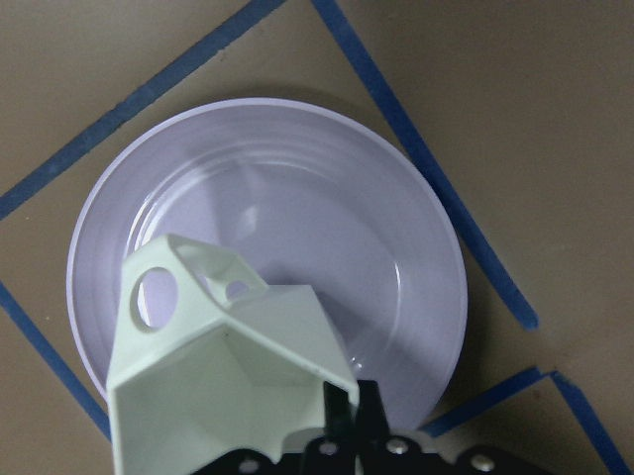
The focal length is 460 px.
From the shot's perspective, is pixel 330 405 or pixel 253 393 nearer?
pixel 330 405

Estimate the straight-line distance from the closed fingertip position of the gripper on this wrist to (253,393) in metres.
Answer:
0.07

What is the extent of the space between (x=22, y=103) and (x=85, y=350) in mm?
134

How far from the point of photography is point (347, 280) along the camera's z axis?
0.24 meters

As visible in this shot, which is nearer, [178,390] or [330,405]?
[330,405]

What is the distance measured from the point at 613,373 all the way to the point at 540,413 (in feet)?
0.14

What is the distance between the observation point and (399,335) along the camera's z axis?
0.24m

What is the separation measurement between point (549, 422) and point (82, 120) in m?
0.30

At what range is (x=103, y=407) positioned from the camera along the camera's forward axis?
0.27 metres

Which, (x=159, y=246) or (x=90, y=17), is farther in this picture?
(x=90, y=17)

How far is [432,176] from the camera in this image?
23.3 cm

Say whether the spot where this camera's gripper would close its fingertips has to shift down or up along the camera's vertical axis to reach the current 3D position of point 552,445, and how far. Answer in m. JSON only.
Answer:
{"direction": "down", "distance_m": 0.060}

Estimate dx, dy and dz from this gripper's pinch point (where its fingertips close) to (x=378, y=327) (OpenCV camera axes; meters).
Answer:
(0.019, -0.010, 0.083)

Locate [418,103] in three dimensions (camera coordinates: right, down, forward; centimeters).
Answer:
(4.8, -6.6, 22.7)

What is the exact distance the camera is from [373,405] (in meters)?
0.14

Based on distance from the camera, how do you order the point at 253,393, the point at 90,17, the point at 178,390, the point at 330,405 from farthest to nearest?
the point at 90,17
the point at 253,393
the point at 178,390
the point at 330,405

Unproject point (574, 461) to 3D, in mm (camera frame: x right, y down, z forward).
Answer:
(143, 128, 258)

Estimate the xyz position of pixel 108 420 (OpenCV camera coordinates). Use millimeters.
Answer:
(-127, 110, 273)

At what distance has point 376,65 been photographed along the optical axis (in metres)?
0.23

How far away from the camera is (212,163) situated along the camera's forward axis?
0.23m

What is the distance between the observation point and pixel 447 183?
23.3 centimetres

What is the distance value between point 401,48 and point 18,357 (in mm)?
276

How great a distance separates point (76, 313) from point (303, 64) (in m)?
0.17

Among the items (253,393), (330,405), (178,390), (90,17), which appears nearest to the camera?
(330,405)

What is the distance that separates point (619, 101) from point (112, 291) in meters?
0.27

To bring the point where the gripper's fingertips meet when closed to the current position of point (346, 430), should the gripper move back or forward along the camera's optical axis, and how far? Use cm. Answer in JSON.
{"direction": "back", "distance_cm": 3.7}

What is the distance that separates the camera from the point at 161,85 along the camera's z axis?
0.766 feet
